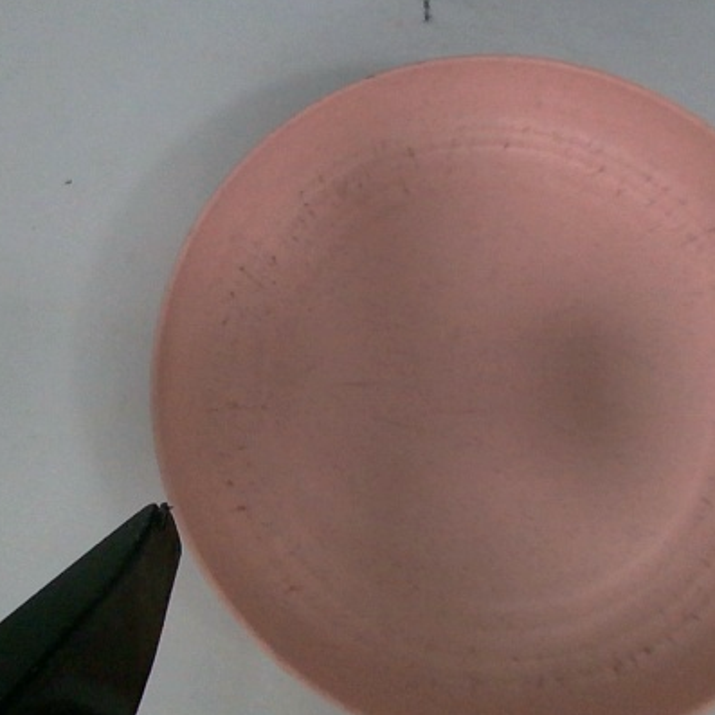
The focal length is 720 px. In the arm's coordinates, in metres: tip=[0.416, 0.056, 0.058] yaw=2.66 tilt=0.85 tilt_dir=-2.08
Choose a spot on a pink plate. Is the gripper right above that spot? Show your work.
Pink plate: pixel (505, 362)
Going straight down, the gripper lands at: (395, 564)
Offset right in the image ≈ 0.036 m
Offset up in the image ≈ 0.069 m
Image right, in the arm's axes = (cos(yaw), sin(yaw)) = (cos(2.66), sin(2.66)) = (-0.886, 0.463)
Image up, in the arm's axes = (-sin(yaw), cos(yaw)) = (-0.463, -0.886)
Move = offset right × image right + offset up × image up = 0.036 × (-0.886, 0.463) + 0.069 × (-0.463, -0.886) = (-0.064, -0.044) m
Target = tip + move = (0.416, 0.056) + (-0.064, -0.044) = (0.352, 0.012) m
Distance to move = √((-0.064)² + (-0.044)²) = 0.078 m
Lined up (within 0.02 m)? 0.078 ≥ 0.02, so no
